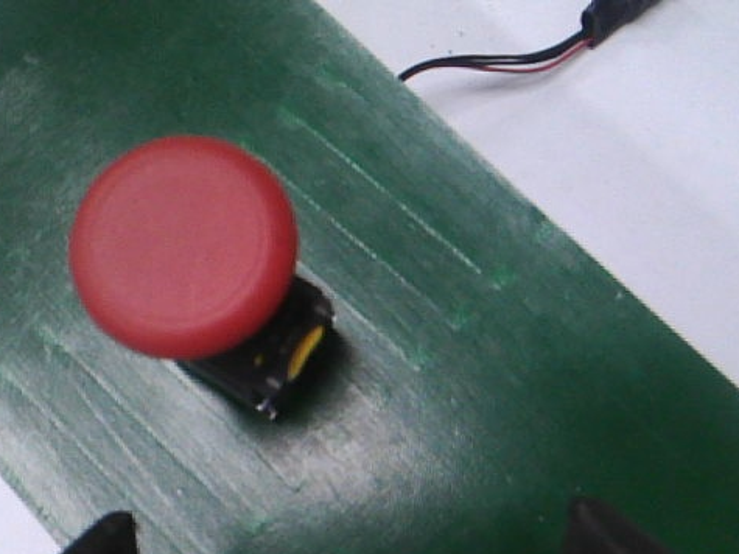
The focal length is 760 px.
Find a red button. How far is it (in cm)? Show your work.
Location: (184, 232)
Edge pixels: (70, 248), (296, 248)
Apparent size = 296 − 70 = 226 px
True size ≈ 3.9 cm
Depth = focal length × true size / apparent size = 760 × 3.9 / 226 = 13.1 cm
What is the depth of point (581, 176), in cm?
28.0
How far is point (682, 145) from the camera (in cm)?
28.2
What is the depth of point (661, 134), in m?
0.283
